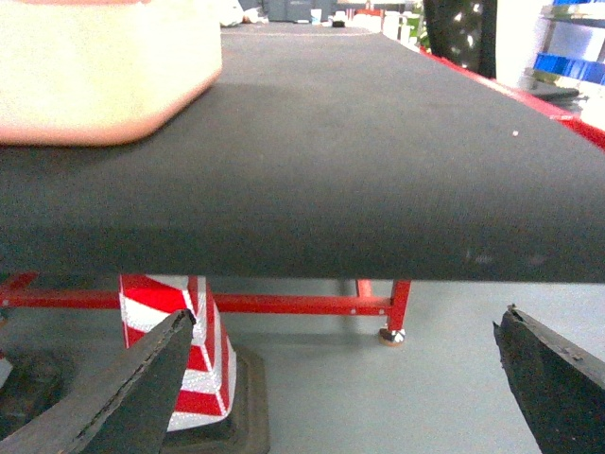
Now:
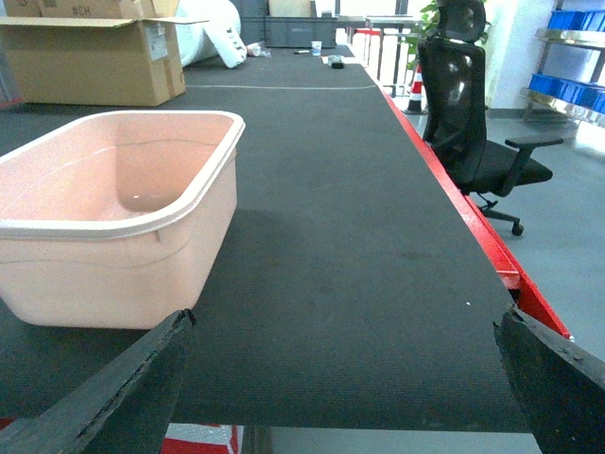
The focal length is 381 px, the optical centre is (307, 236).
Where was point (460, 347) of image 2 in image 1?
[515, 160]
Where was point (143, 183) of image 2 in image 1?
hidden
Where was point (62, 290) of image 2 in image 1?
out of view
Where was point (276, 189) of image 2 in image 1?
[270, 77]
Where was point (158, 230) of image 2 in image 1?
out of view
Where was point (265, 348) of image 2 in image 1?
[249, 162]
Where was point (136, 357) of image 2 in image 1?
on the gripper
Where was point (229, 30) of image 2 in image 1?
out of view
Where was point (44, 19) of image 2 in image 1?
out of view
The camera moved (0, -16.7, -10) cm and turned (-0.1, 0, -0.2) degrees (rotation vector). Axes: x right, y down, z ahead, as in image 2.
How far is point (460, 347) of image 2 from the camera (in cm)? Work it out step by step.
In image 1: (515, 160)
Lens distortion: small
Corrected for the turn = (515, 160) rotated by (0.1, 0, 0.2) degrees = (515, 160)
Parallax in y = 160 − 347 = -187 px
Pixels from centre = 160 − 236 = -76 px
Depth = (focal length × move down − pixels from centre × move ahead) ÷ parallax = (381 × (-16.7) − (-76) × (-10)) ÷ (-187) = (-6362.7 − 760) ÷ (-187) = -7122.7 ÷ (-187) = 38.1 cm
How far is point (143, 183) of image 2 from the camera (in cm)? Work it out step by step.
In image 1: hidden, so can't triangulate
Estimated depth ≈ 58.8 cm
